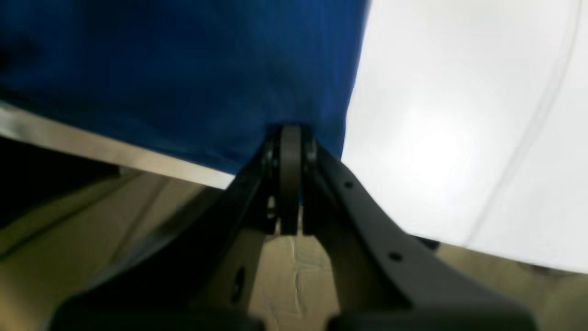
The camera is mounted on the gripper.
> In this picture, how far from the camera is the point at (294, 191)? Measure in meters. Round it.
0.09 m
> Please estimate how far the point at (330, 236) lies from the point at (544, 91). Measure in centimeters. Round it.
13 cm
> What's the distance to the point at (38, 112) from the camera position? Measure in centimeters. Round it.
16 cm
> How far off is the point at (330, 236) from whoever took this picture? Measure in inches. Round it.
3 in
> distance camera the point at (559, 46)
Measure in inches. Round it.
4 in
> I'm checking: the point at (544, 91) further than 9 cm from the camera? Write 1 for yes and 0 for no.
1
